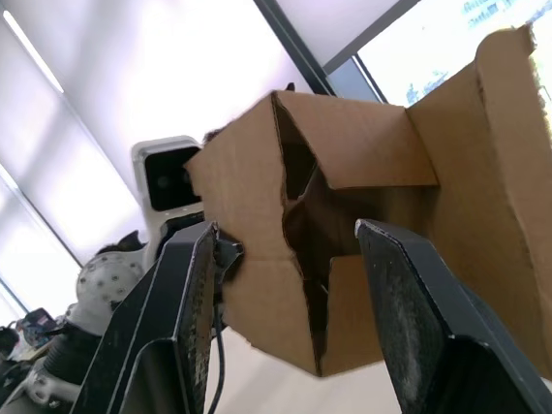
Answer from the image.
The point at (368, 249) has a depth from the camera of 94 mm.
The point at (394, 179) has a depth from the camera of 111 mm.
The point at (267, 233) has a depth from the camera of 115 mm.
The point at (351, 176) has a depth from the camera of 106 mm.
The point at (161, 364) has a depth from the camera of 60 mm.
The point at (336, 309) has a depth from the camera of 106 mm.
